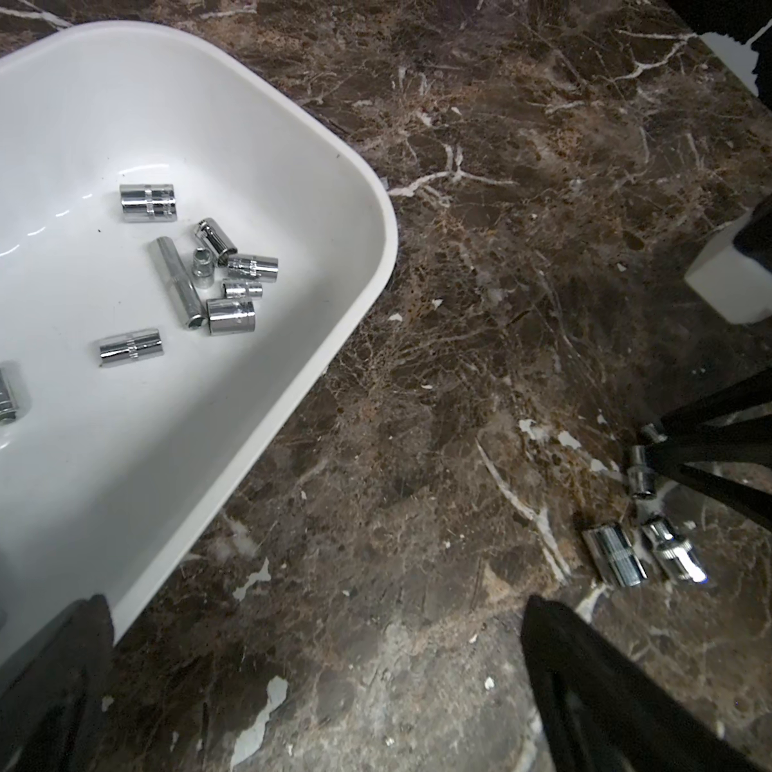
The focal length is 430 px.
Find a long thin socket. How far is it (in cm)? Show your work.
Pixel: (181, 285)
Opposite edges: (166, 236), (198, 328)
Size in pixels = √((198 − 166)² + (328 − 236)²) = 97 px
Real size ≈ 4.7 cm
Depth = focal length × real size / size in pixels = 430 × 4.7 / 97 = 20.8 cm
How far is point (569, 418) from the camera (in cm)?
24.0
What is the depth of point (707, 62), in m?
0.439
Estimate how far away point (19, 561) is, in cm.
15.9
